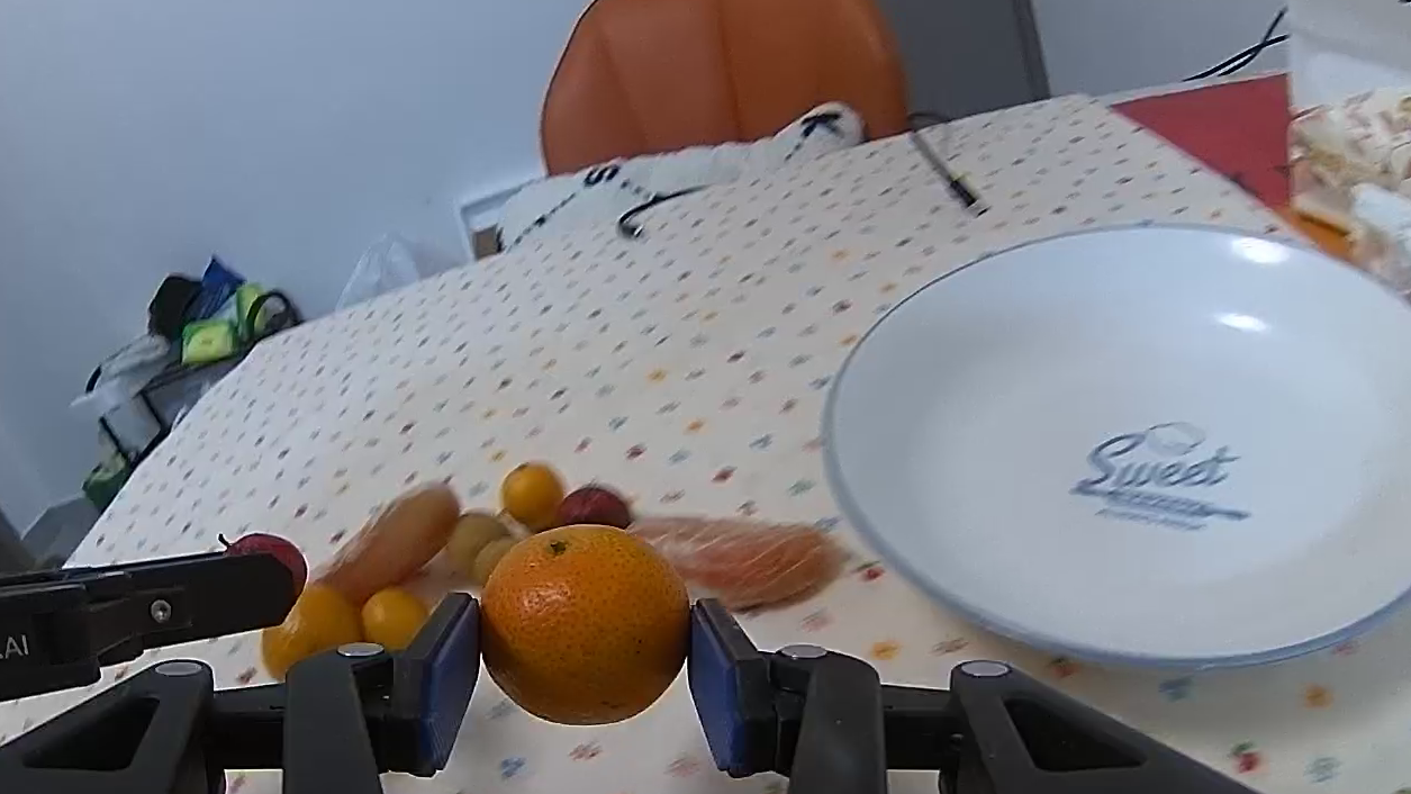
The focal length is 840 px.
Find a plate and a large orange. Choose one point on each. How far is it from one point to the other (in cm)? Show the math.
Plate: at (1148, 444), depth ~ 22.1 cm
Large orange: at (586, 616), depth ~ 12.7 cm
Offset in the image plane ~ 17.6 cm
Depth offset = 22.1 - 12.7 = 9.4 cm
Straight-line distance = sqrt(offset in the image plane**2 + depth offset**2) = sqrt(17.6**2 + 9.4**2) = 20.0 cm
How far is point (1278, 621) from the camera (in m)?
0.142
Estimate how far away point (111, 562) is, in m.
0.430
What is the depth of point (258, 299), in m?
1.888
